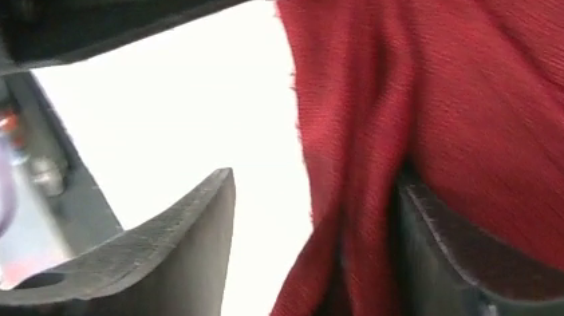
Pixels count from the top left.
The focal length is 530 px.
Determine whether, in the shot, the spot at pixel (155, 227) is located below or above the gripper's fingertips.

The spot at pixel (155, 227) appears below the gripper's fingertips in the shot.

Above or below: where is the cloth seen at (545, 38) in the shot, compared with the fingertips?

In the shot, the cloth seen at (545, 38) is above the fingertips.

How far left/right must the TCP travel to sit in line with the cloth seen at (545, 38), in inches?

Taken left-right from the claw, the cloth seen at (545, 38) is located 2.0 in to the right.

